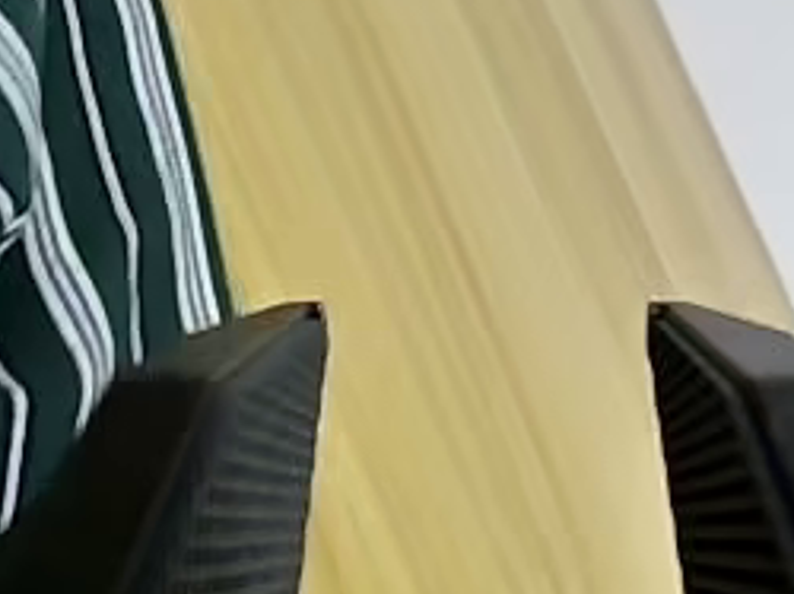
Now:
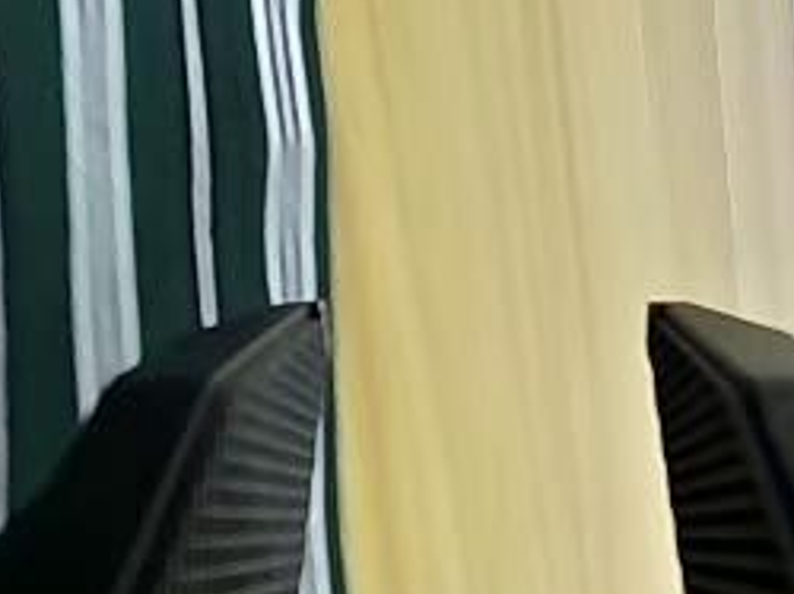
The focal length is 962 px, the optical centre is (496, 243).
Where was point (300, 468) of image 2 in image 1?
on the gripper
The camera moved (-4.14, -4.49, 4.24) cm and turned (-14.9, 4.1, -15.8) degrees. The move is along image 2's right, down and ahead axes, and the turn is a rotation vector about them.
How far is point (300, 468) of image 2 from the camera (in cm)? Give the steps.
Same point in image 1: it moves with the camera, so can't triangulate
Depth ≈ 9.2 cm
